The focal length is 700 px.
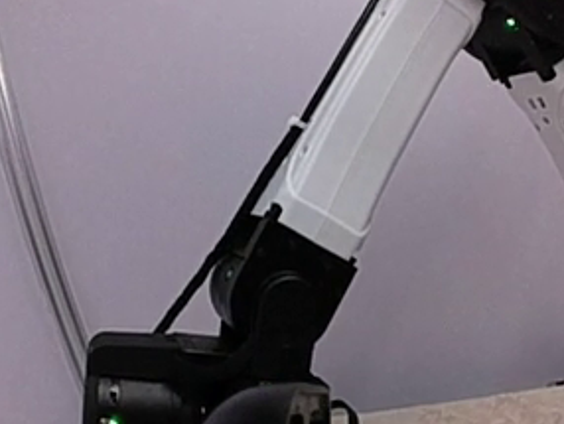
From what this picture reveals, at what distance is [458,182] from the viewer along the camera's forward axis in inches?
29.45

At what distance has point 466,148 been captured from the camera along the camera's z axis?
73.7 centimetres

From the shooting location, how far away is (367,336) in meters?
0.824

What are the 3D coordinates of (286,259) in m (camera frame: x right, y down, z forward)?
(0.003, 0.025, 0.374)

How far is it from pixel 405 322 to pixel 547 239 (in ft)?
0.636

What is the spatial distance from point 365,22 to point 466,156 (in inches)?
14.61

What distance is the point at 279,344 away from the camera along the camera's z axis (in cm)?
37.1

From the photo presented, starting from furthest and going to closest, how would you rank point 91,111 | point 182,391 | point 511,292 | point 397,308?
point 91,111, point 397,308, point 511,292, point 182,391

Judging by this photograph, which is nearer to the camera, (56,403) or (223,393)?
(223,393)

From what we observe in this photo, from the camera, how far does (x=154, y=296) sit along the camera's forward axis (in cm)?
92.7

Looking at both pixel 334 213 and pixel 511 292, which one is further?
pixel 511 292

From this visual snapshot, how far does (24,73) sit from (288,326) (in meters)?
0.721

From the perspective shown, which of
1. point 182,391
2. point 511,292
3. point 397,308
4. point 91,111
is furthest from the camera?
point 91,111

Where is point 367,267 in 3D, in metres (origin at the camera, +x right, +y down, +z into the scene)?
(0.100, 0.064, 0.807)

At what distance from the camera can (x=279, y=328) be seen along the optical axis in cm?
37.0

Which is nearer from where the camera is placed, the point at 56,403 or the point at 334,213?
the point at 334,213

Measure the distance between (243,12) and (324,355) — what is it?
0.428 metres

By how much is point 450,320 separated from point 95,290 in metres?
0.495

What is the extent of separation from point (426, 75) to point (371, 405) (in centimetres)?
56.2

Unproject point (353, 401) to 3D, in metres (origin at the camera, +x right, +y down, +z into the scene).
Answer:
(0.088, 0.237, 0.849)

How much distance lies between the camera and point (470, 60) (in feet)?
2.348

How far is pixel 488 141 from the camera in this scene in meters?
0.727

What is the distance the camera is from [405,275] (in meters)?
0.791
